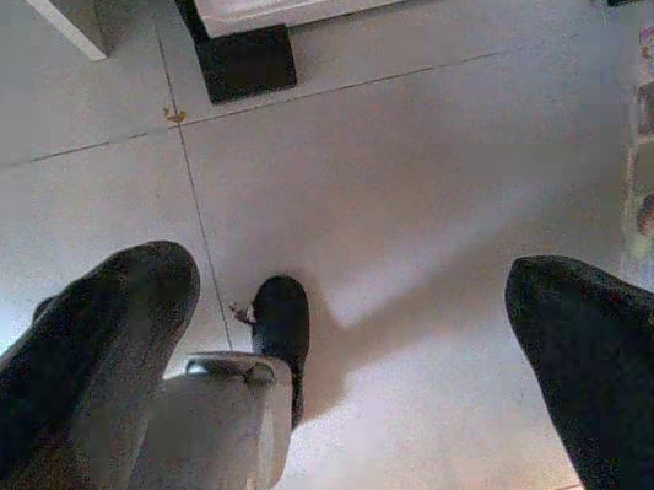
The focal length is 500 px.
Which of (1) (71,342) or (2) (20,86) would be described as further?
(2) (20,86)

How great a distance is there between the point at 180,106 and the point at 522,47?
45.0cm

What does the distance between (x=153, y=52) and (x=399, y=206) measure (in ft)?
1.22

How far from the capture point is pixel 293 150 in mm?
630

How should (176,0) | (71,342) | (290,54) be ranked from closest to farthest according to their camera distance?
(71,342)
(176,0)
(290,54)

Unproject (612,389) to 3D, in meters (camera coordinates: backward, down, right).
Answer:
(-0.073, 0.021, 0.041)

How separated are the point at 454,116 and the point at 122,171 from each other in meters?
0.43

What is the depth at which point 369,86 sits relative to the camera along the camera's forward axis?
2.087 feet

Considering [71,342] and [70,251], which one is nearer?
[71,342]

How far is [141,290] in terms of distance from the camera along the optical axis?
7.9cm

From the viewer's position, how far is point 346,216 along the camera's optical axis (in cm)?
63.5

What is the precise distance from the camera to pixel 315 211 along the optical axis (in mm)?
633

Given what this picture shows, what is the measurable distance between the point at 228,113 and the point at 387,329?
342 mm

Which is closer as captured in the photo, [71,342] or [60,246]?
[71,342]

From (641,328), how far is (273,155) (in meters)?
0.58

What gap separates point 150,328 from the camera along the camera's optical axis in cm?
8.1

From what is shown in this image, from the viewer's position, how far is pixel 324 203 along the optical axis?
2.078ft

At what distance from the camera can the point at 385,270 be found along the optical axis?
25.13 inches

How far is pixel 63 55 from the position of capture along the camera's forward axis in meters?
0.61

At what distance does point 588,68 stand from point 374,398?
0.51m

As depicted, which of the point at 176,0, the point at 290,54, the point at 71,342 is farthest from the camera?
the point at 290,54

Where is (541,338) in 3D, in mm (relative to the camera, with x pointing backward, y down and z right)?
(-93, 17, 40)

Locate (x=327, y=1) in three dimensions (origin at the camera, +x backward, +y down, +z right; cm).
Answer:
(-57.0, -28.3, 0.0)
